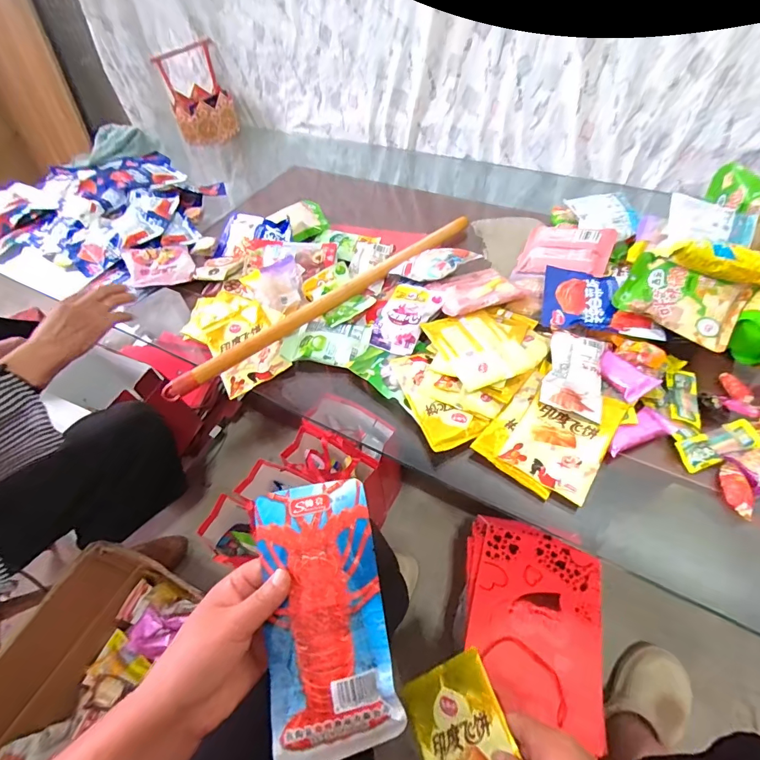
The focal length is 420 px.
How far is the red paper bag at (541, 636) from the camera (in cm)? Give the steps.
Opposite edges: (478, 516), (602, 754)
Real size ≈ 42.6 cm
Apparent size = √((602 - 478)² + (754 - 516)²) = 268 px
Depth = focal length × real size / apparent size = 420 × 42.6 / 268 = 66.8 cm
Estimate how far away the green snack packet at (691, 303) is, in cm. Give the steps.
Opposite edges: (628, 273), (737, 321)
Real size ≈ 16.5 cm
Apparent size = √((737 - 628)² + (321 - 273)²) = 119 px
Depth = focal length × real size / apparent size = 420 × 16.5 / 119 = 58.2 cm
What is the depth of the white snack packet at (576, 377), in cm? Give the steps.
Opposite edges: (585, 337), (569, 413)
Real size ≈ 10.2 cm
Apparent size = √((585 - 569)² + (413 - 337)²) = 78 px
Depth = focal length × real size / apparent size = 420 × 10.2 / 78 = 54.9 cm
